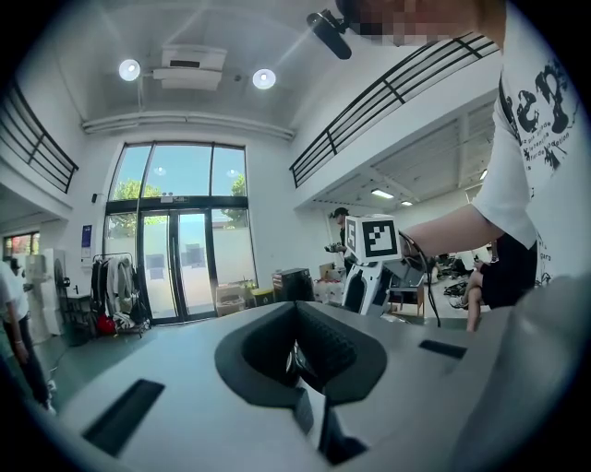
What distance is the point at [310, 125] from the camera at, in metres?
3.76m
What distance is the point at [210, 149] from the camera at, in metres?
3.62m
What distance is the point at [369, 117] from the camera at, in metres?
2.20m
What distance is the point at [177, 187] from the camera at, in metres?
2.99m
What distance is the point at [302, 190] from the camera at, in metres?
4.05m
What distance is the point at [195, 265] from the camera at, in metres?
2.92m
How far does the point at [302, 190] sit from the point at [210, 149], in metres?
3.24m
